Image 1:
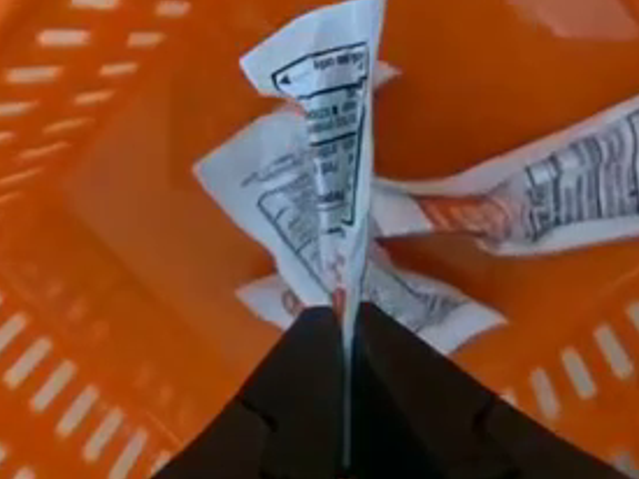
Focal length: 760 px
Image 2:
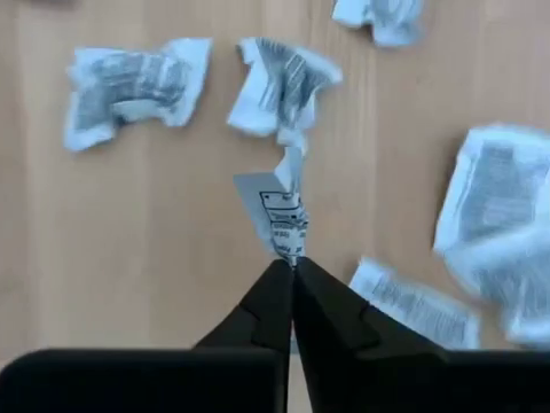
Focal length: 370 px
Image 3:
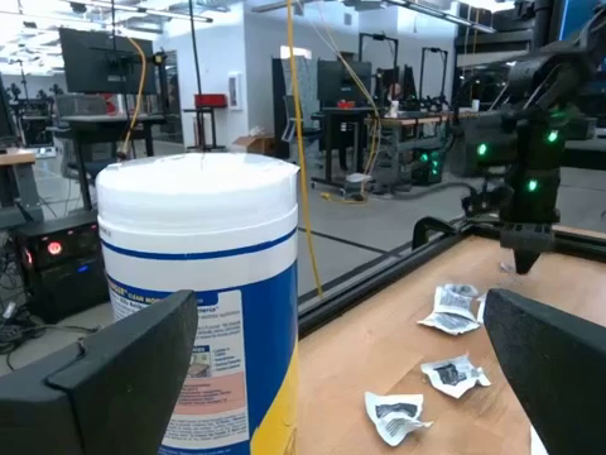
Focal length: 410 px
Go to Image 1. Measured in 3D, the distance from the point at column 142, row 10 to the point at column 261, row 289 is six centimetres.
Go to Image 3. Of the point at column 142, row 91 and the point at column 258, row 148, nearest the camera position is the point at column 142, row 91.
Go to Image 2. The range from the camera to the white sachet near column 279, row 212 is eleven centimetres.
